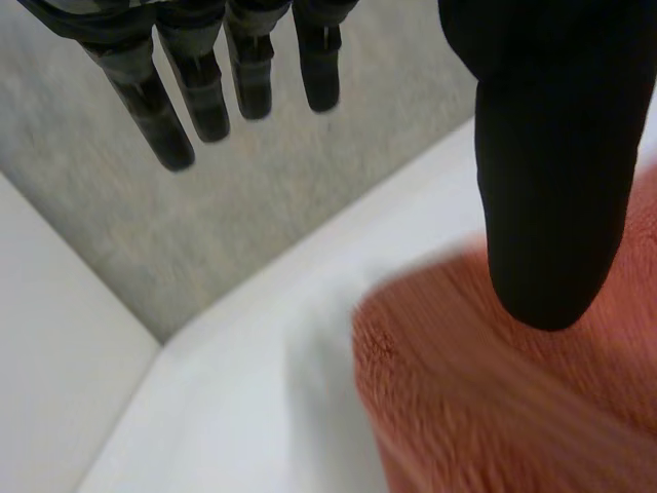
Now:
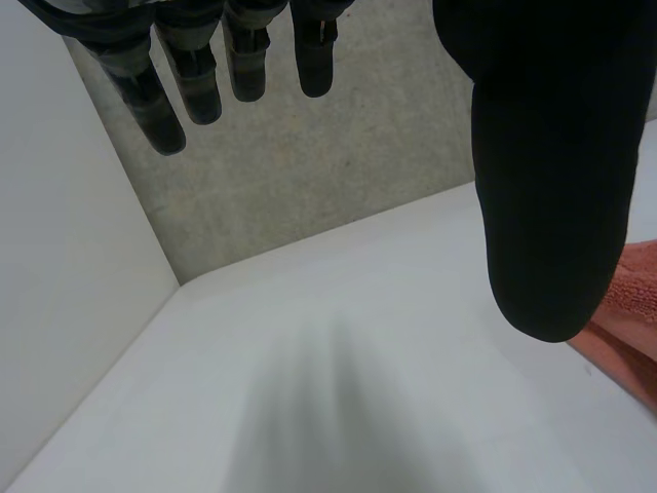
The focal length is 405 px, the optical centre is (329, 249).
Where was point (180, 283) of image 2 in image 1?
[160, 343]
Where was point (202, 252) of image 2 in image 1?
[179, 295]
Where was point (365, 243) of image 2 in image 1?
[389, 214]
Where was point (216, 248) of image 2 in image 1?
[194, 284]
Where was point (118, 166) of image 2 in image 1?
[33, 215]
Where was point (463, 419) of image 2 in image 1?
out of view
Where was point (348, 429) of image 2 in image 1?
out of view
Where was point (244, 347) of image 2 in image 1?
[260, 427]
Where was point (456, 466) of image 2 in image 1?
out of view
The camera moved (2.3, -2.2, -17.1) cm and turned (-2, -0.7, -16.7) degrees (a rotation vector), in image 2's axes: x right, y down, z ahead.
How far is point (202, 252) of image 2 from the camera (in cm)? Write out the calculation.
Same point in image 1: (179, 295)
Lens distortion: small
With the camera's turn undone = (179, 295) rotated by (2, 0.7, 16.7) degrees = (180, 237)
Disparity in x = 180 - 202 = -22 px
Pixels from centre = 180 - 329 = -149 px
Depth = (focal length · move right - pixels from centre · move ahead) / disparity = (405 · 2.3 - (-149) · (-17.1)) / (-22) = (931.5 - 2547.9) / (-22) = -1616.4 / (-22) = 73.5 cm
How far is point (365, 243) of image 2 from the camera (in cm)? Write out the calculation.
Same point in image 1: (389, 214)
Lens distortion: small
With the camera's turn undone = (389, 214) rotated by (2, 0.7, 16.7) degrees = (404, 219)
Disparity in x = 404 - 365 = 39 px
Pixels from centre = 404 - 329 = 75 px
Depth = (focal length · move right - pixels from centre · move ahead) / disparity = (405 · 2.3 - 75 · (-17.1)) / 39 = (931.5 - (-1282.5)) / 39 = 2214 / 39 = 56.8 cm
